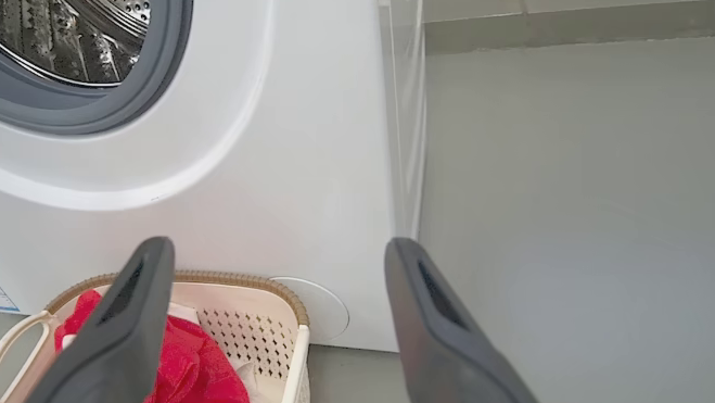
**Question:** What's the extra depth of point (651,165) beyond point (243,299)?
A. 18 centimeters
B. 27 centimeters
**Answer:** B.

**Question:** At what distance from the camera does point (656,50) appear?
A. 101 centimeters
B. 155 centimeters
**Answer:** A.

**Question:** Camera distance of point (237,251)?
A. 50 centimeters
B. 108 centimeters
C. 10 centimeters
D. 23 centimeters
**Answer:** A.

